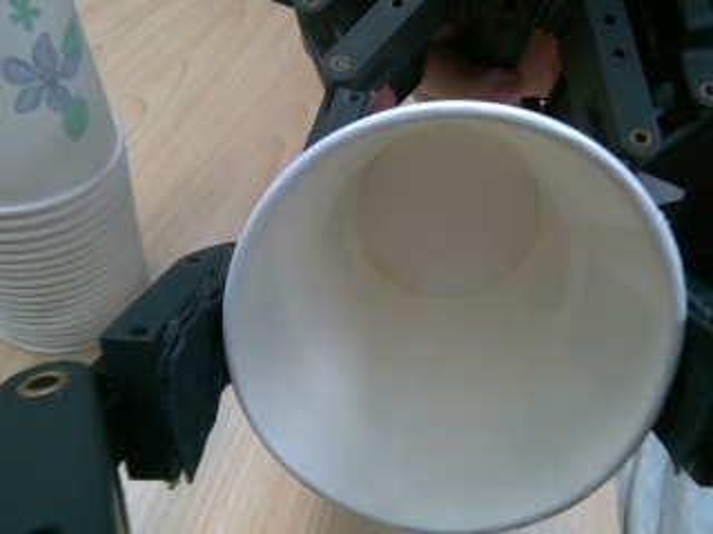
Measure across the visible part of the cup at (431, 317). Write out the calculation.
True span ≈ 6.9 cm
Endpoints: (226, 317), (685, 317)
Apparent span = 685 - 226 = 459 px
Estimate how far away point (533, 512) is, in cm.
7.9
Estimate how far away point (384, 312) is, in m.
0.121
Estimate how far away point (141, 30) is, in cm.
40.4
